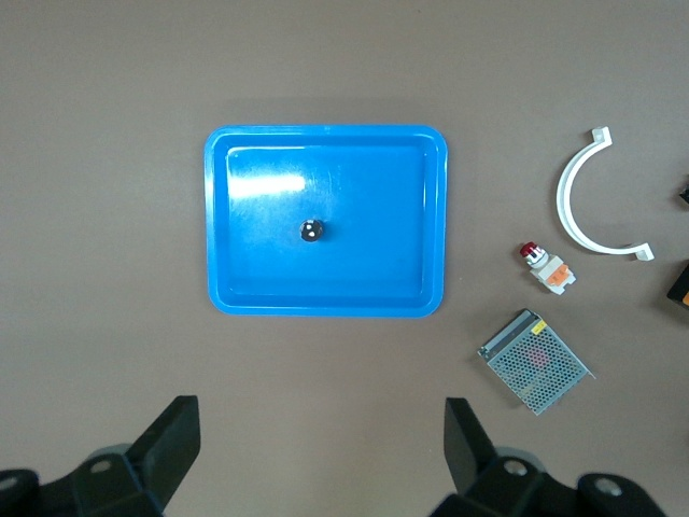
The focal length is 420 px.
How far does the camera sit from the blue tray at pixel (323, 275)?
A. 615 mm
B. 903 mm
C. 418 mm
A
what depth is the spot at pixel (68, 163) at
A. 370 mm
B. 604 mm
B
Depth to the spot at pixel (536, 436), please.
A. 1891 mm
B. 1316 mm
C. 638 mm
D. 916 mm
C
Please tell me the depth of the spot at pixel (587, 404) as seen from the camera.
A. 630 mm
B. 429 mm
A
